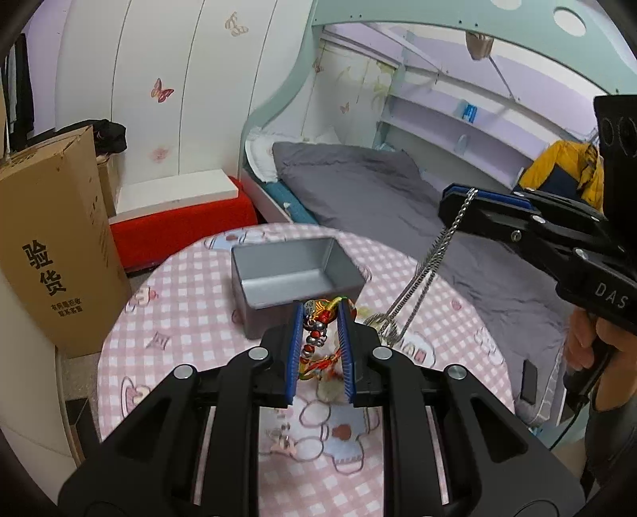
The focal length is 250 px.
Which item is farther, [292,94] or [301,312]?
[292,94]

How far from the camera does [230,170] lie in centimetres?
138.8

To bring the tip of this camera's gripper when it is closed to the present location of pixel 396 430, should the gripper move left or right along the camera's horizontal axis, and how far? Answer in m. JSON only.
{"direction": "right", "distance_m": 0.019}

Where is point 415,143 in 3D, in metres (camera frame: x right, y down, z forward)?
(0.739, -0.792, 1.710)

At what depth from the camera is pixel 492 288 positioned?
0.781 metres

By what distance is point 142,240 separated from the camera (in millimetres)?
908

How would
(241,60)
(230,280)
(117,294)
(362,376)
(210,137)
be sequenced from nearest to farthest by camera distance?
(362,376) < (230,280) < (117,294) < (241,60) < (210,137)

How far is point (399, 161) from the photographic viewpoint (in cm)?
159.7

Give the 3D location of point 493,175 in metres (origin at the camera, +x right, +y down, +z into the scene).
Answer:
(1.074, -0.433, 1.204)

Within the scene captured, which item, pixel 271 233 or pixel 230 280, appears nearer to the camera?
pixel 230 280

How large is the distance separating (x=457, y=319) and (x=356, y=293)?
209 millimetres

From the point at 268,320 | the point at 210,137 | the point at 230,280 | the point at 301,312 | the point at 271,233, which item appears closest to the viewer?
the point at 301,312

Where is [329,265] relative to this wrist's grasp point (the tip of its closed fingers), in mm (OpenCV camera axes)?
(14, -5, 229)

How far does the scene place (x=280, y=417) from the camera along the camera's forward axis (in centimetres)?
19.4

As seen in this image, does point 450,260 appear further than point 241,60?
No

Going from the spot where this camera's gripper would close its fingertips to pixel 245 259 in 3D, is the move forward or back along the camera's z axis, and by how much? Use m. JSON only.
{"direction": "forward", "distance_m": 0.167}

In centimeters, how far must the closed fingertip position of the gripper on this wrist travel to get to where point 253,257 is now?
19.2

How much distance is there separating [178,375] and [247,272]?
26.0 centimetres

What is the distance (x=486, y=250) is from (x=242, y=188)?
53.81 inches

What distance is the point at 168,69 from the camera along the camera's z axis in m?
0.793

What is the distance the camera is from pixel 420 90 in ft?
4.903

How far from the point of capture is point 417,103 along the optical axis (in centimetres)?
154.1

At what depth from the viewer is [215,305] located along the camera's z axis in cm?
28.2

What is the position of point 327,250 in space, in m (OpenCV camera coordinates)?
(0.010, 0.008, 0.353)

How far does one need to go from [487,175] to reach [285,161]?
126.4 centimetres

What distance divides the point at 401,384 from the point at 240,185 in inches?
57.71

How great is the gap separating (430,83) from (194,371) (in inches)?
80.02
